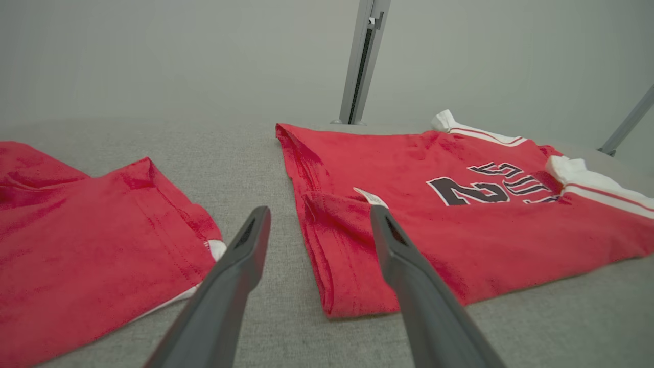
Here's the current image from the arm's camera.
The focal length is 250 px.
measured depth of the surface at (117, 239): 0.15 metres
depth to the surface at (570, 272): 0.18 metres
which farther the surface at (464, 191) vs the surface at (429, 94): the surface at (429, 94)
the surface at (117, 239)–the surface at (570, 272) distance: 0.32 metres
the surface at (215, 168) or the surface at (368, 94) farther away: the surface at (368, 94)
measured distance the surface at (215, 168) to the surface at (429, 94): 0.65 metres
